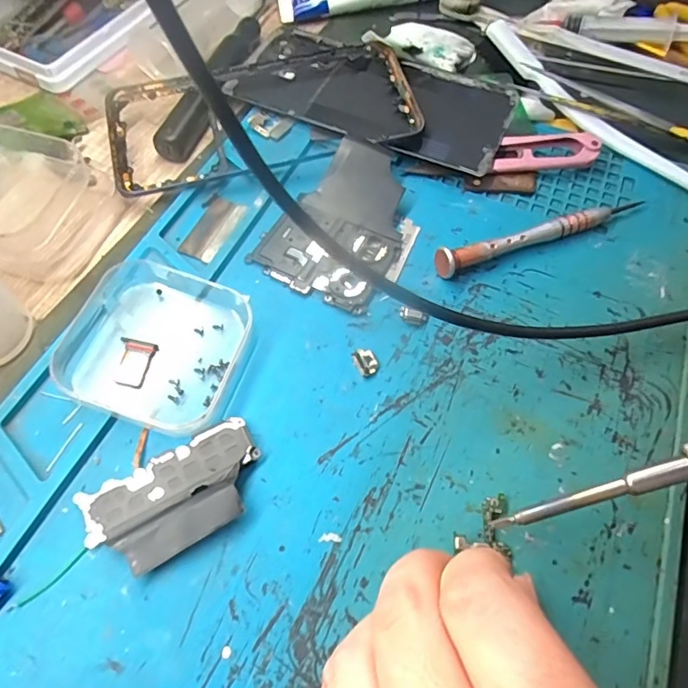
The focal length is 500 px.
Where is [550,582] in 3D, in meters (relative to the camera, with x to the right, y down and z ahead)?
(0.070, 0.081, 0.171)

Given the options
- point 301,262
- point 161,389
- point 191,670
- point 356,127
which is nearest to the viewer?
point 191,670

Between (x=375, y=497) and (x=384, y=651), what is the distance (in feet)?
0.23

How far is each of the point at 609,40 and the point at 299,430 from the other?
0.32m

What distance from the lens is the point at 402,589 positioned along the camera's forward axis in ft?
0.41

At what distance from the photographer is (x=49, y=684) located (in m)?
0.15

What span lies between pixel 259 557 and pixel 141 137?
0.23 metres

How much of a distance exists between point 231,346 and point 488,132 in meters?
0.18

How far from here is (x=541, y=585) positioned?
17.0 centimetres

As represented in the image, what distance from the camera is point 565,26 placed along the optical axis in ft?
1.04

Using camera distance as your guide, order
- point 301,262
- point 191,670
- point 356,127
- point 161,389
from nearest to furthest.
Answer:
point 191,670 → point 161,389 → point 301,262 → point 356,127

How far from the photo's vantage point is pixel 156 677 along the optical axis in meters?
0.15

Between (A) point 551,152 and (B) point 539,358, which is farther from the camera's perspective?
(A) point 551,152

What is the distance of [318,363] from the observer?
0.687 feet

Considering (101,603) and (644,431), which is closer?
(101,603)

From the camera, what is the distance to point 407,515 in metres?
0.18

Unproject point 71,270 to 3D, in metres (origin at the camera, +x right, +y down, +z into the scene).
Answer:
(-0.127, -0.034, 0.233)

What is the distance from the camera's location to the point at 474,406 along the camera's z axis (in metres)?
0.20

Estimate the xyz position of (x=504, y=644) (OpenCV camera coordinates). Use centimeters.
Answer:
(3.3, 6.2, 10.3)

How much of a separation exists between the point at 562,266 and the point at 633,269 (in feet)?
0.11

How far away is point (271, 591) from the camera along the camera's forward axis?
0.548ft

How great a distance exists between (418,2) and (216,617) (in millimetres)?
378

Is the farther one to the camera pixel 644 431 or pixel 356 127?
pixel 356 127
